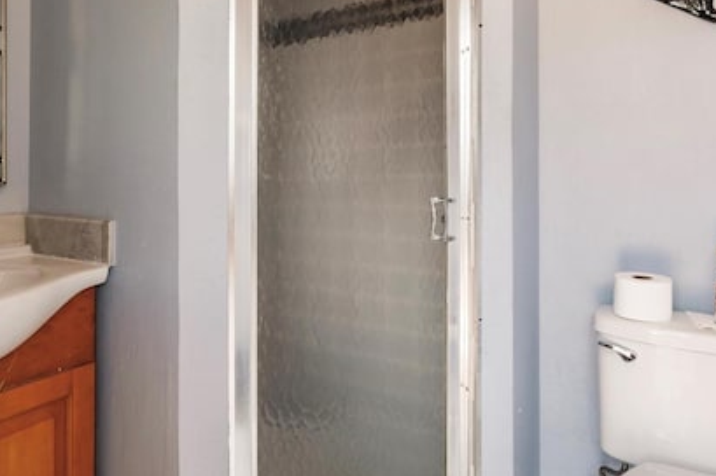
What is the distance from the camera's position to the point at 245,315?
3.64 feet

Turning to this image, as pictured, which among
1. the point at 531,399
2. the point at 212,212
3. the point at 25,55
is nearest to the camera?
the point at 212,212

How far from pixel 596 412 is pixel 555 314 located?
0.96 feet

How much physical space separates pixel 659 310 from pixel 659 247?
0.75 feet

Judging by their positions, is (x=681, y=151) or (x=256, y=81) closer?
(x=256, y=81)

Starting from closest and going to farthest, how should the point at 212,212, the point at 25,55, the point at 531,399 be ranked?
the point at 212,212, the point at 25,55, the point at 531,399

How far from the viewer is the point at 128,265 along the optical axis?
1.12 metres

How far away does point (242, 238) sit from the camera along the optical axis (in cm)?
108

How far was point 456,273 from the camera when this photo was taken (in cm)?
132

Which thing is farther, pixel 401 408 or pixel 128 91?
pixel 401 408

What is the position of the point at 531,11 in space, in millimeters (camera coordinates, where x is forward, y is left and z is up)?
(1473, -498, 662)

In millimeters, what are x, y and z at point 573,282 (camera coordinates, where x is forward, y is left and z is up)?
(1632, -639, -125)

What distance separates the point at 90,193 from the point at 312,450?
82cm

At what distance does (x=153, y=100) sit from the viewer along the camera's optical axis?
40.6 inches

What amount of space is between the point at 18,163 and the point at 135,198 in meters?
0.50

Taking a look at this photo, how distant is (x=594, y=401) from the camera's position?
164 cm

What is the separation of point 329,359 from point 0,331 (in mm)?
707

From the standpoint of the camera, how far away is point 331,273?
1.25 meters

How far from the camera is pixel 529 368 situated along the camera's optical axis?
1.57 meters

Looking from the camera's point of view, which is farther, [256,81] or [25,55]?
[25,55]

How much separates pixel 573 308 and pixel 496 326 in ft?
1.36

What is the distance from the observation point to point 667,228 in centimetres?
152

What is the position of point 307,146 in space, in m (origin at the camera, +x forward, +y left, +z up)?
(1.17, 0.12, 0.22)
